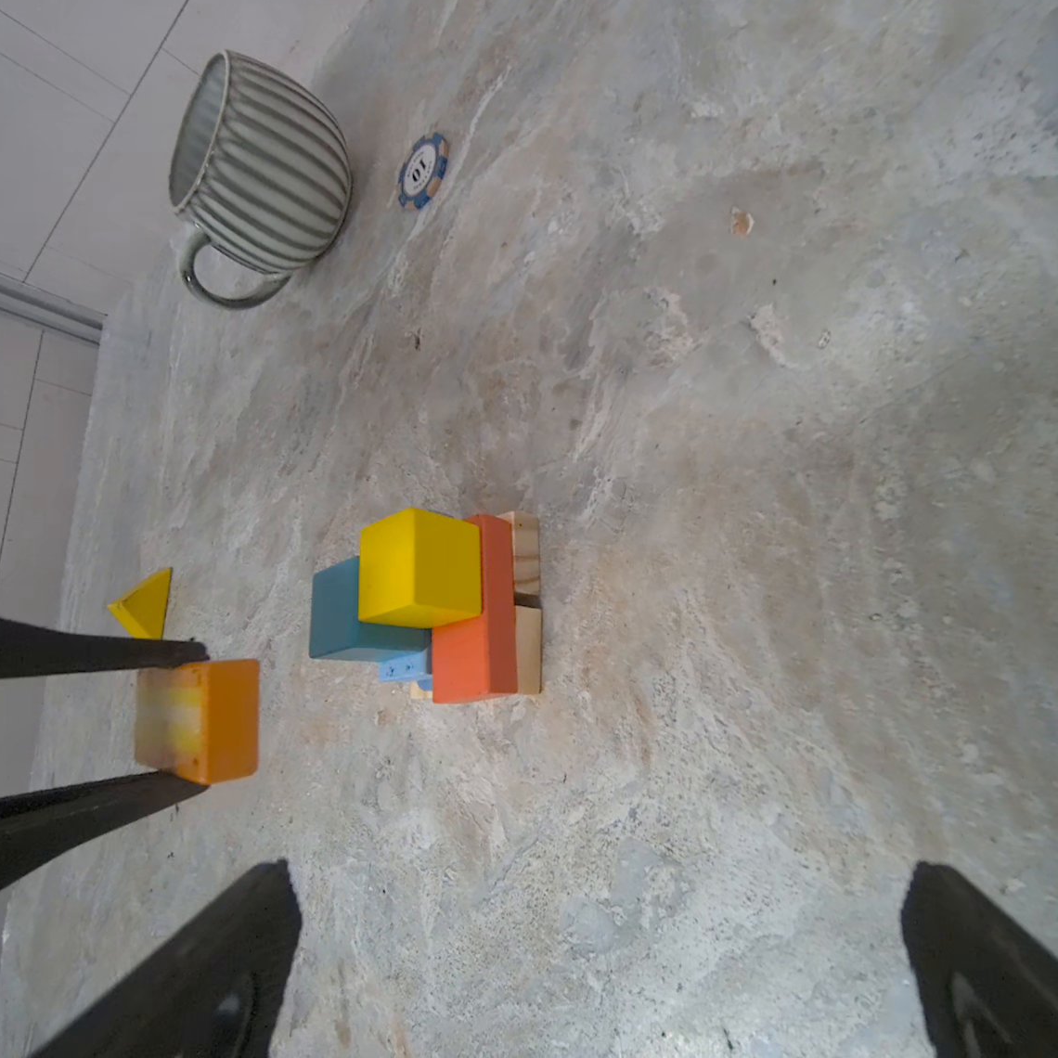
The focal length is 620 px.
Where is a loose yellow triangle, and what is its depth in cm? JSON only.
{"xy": [146, 604], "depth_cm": 46.0}
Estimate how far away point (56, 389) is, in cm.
73.1
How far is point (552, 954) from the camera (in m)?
0.210
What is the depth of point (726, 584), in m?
0.194
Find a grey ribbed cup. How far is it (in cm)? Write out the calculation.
Position in the image: (262, 165)
Edges: (170, 160), (347, 219)
Span in the image = √((347 - 170)² + (219 - 160)²) = 187 px
True span ≈ 11.0 cm
Depth = focal length × true span / span in the image = 620 × 11.0 / 187 = 36.5 cm
